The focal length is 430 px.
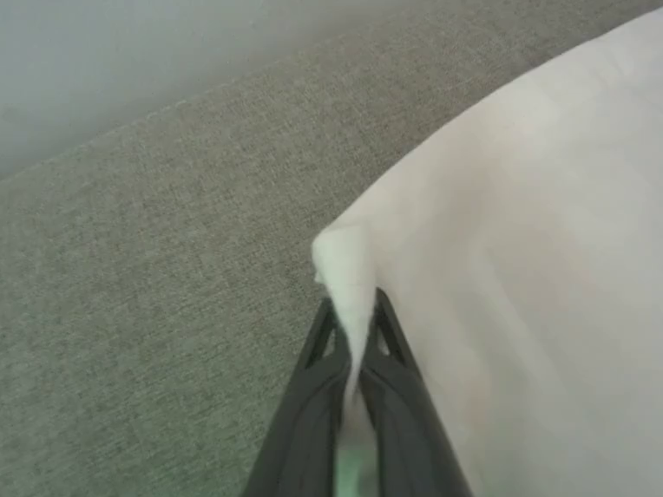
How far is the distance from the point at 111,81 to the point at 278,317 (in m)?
0.21

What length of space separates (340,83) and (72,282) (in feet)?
0.38

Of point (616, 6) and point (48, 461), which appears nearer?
point (48, 461)

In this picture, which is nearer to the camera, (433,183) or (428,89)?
(433,183)

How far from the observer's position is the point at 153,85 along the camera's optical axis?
0.27 meters

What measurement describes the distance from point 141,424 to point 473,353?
93 mm

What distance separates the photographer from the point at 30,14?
0.679 feet

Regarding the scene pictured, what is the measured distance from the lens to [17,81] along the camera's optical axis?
238 mm

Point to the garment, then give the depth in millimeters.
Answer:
(643, 284), 119 millimeters

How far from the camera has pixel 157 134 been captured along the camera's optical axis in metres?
0.17

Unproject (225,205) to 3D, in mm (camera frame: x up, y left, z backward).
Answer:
(15, 36, -149)

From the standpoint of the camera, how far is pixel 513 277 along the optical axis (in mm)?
126

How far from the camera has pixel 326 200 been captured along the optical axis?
144mm

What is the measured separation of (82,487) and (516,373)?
0.12 meters

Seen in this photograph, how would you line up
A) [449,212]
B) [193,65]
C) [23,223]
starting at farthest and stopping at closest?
[193,65] → [23,223] → [449,212]

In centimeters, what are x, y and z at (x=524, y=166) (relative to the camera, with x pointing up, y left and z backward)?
(2.8, -6.5, -14.1)

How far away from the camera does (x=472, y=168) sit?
14.1 centimetres

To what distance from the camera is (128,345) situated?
0.13m
